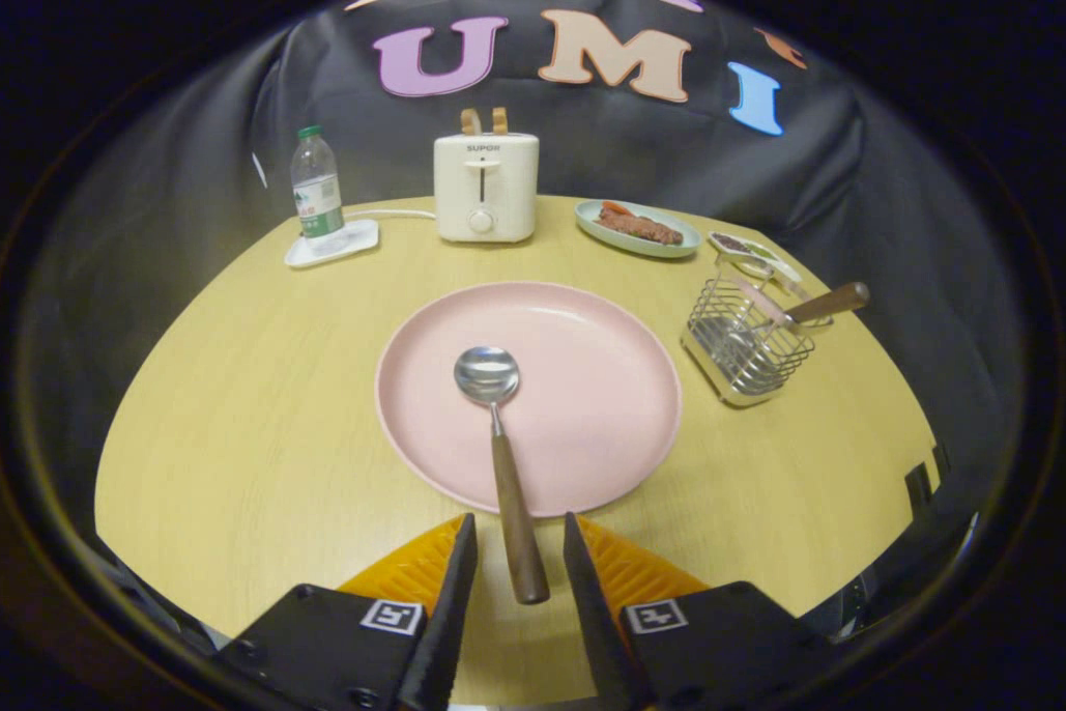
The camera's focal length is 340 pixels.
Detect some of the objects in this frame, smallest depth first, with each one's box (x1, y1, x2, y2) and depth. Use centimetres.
1. pink plate: [376, 282, 682, 517]; 22.6 cm
2. utensil with brown handle: [454, 346, 550, 604]; 23.0 cm
3. clear plastic bottle: [291, 125, 344, 239]; 27.0 cm
4. white toaster: [434, 133, 539, 243]; 31.6 cm
5. cooked meat: [596, 206, 684, 245]; 40.8 cm
6. light green oval plate: [575, 200, 702, 258]; 48.0 cm

